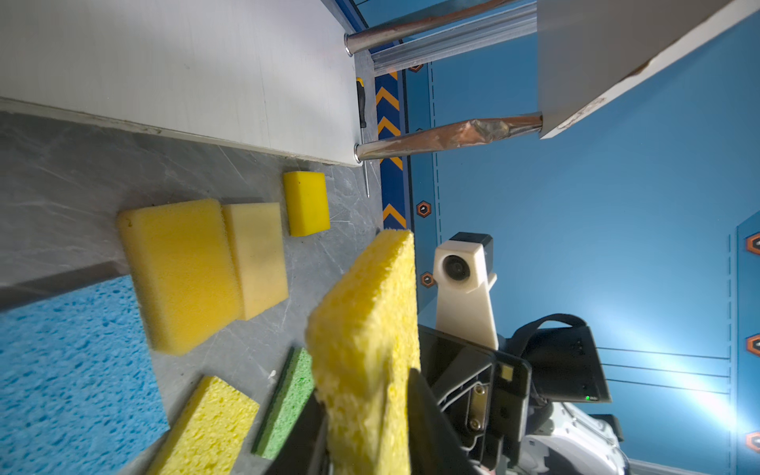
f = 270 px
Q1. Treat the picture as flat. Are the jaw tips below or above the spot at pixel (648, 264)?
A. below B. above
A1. A.

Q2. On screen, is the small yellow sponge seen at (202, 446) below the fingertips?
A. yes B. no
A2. A.

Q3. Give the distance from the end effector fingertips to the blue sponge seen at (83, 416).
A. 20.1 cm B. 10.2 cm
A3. A.

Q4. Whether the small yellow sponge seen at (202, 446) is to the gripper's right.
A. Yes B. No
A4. B.

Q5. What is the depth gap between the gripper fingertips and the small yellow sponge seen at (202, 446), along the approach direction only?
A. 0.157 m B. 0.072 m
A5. B.

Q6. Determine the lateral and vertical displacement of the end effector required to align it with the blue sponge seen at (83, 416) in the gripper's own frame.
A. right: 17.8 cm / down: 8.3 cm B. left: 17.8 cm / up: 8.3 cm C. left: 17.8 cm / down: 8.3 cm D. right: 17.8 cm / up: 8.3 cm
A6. C.

